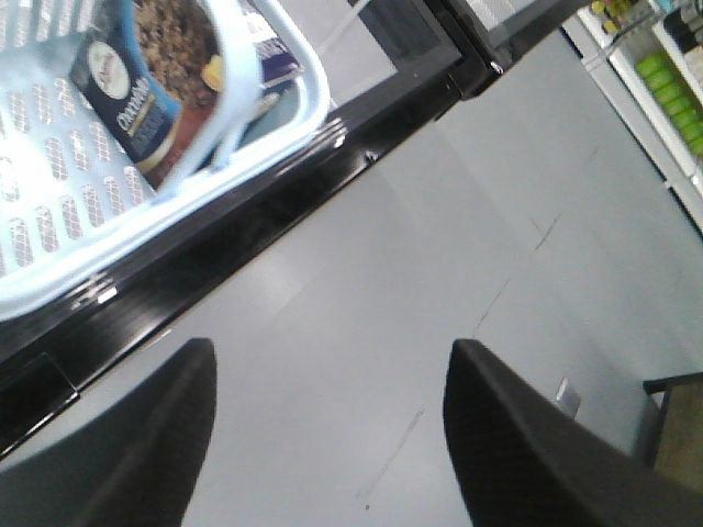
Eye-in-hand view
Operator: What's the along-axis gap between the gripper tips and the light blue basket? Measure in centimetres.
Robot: Depth-wise, along the approach, the light blue basket lies in front of the fingers by 30.3 centimeters.
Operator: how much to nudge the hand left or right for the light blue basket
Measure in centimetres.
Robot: The left/right displacement of the light blue basket relative to the tool tip is 19.5 centimeters to the left.
